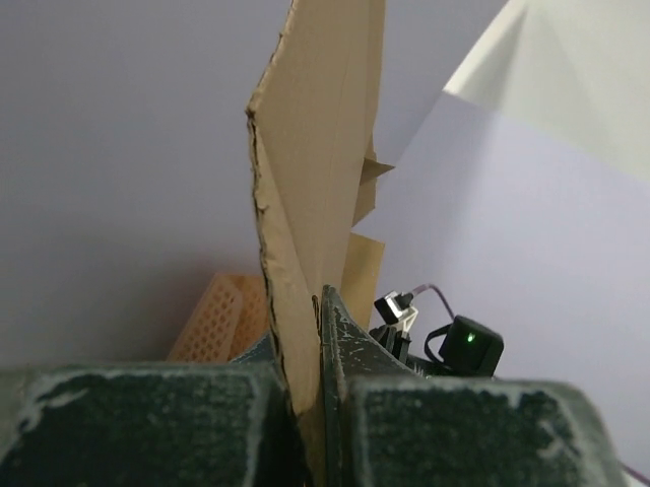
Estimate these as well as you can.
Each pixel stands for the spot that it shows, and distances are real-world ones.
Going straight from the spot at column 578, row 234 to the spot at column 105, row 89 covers eighty-eight centimetres.
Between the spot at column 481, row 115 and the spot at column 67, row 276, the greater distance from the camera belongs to the spot at column 481, row 115.
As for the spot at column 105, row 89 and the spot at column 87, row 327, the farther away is the spot at column 87, row 327.
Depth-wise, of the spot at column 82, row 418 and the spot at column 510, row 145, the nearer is the spot at column 82, row 418.
